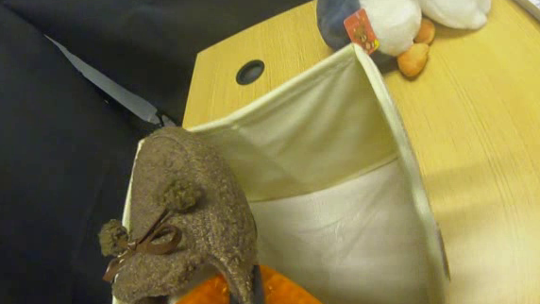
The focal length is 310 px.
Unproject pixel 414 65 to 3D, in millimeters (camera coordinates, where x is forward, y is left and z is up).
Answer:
(312, -166, 111)

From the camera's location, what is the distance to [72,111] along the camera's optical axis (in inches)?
25.15

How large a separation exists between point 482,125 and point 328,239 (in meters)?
0.21

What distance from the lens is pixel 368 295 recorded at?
24.4 cm

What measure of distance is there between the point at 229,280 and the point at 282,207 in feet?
0.70

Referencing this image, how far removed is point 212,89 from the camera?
1.796 feet

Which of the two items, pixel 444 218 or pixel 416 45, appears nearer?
pixel 444 218

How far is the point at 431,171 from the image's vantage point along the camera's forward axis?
27.8cm

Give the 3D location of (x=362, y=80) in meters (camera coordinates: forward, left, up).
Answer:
(0.181, -0.057, 0.050)

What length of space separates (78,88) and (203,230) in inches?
28.65

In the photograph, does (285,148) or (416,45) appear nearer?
(285,148)

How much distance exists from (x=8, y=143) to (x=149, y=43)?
17.18 inches

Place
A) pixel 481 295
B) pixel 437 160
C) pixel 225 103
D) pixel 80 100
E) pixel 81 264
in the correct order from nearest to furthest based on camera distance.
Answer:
pixel 481 295
pixel 437 160
pixel 225 103
pixel 81 264
pixel 80 100

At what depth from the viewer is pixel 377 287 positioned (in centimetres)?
24.3

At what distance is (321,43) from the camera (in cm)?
44.1

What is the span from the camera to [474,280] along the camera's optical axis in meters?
0.21

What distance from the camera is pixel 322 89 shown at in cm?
18.9

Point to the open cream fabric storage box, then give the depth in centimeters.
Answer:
(351, 213), 28.8 centimeters
